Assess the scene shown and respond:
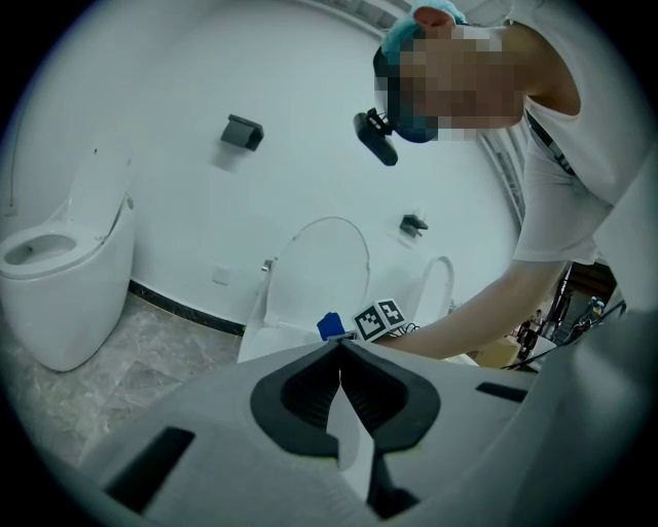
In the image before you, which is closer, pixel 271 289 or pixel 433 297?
pixel 271 289

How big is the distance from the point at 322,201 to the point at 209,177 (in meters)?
0.59

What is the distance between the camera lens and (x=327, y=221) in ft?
1.75

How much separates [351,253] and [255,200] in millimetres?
536

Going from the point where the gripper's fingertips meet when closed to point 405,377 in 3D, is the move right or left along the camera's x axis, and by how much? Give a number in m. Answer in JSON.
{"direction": "right", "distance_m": 0.023}

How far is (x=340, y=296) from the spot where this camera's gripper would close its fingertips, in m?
0.45

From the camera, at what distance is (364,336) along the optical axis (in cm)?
28.2

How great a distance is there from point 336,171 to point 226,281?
83.1 cm

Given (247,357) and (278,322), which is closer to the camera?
(247,357)

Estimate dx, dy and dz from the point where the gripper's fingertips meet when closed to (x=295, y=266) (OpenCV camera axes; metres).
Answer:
(-0.133, -0.045, 0.393)

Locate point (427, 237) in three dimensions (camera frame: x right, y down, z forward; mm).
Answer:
(710, -199, 1072)

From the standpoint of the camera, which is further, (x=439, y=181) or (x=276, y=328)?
(x=439, y=181)

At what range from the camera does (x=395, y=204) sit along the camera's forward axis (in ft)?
3.03

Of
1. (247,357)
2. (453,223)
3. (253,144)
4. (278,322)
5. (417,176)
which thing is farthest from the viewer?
(453,223)

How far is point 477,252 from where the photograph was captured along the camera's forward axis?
1371 millimetres

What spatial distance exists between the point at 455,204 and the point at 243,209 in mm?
1587

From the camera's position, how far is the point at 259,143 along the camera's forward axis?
617mm

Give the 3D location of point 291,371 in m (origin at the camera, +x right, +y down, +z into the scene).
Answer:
(-0.019, 0.049, 0.061)

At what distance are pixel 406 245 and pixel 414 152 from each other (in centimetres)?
66.6

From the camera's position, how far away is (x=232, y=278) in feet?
2.40

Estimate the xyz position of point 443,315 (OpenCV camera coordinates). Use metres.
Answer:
(0.832, 0.395, 1.003)

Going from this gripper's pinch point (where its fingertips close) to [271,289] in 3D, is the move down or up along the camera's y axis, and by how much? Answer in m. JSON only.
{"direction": "down", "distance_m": 0.032}

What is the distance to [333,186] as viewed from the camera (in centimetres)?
78.2

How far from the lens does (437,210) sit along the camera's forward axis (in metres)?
1.05

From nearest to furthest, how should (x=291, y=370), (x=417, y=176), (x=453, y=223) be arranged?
(x=291, y=370)
(x=417, y=176)
(x=453, y=223)

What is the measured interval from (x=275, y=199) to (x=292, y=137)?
0.34 meters

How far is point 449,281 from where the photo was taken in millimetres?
1003
